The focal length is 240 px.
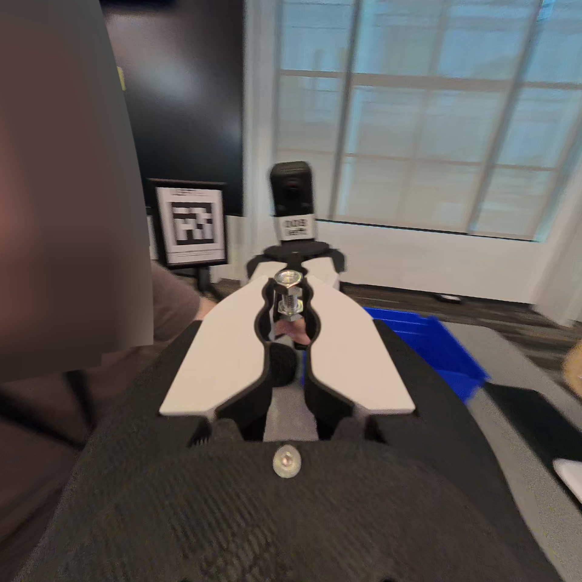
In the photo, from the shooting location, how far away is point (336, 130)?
8.355 feet

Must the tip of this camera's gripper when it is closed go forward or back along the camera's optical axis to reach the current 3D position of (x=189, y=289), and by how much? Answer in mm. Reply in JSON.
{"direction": "forward", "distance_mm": 309}

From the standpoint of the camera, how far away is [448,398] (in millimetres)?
67

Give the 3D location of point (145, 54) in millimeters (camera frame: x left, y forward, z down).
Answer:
(709, 1193, -1156)

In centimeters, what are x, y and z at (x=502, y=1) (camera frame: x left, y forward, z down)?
(-179.1, 207.1, -245.7)

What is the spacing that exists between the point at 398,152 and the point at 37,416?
122.62 inches

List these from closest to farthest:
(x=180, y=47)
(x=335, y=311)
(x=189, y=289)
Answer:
1. (x=335, y=311)
2. (x=189, y=289)
3. (x=180, y=47)

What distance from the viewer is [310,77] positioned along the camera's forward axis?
241.1cm

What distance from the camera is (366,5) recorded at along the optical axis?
2.173 meters

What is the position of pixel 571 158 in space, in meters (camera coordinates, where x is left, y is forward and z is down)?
(-2.744, 2.391, -1.293)

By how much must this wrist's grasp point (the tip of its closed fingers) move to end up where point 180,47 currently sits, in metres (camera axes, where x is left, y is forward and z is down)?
(0.526, 1.023, -1.160)

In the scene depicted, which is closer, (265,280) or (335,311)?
(335,311)

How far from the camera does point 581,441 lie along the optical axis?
16.06 inches

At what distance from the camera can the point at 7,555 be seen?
0.834 ft

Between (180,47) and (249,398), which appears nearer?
(249,398)

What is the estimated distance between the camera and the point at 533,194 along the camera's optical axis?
2538 millimetres

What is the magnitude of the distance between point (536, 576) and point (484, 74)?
11.439 ft

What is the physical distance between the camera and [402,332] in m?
0.594

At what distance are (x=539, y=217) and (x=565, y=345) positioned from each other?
1.361 meters

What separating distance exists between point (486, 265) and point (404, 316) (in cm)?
296.5

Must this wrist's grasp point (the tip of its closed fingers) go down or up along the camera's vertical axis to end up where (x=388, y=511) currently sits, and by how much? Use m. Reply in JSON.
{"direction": "down", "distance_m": 0.046}

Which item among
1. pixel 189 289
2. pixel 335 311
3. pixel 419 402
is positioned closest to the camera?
pixel 419 402

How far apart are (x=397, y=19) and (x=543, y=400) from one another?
125.16 inches

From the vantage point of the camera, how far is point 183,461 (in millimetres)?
50

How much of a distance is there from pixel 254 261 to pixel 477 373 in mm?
416

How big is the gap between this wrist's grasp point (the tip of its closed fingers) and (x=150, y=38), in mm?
1714
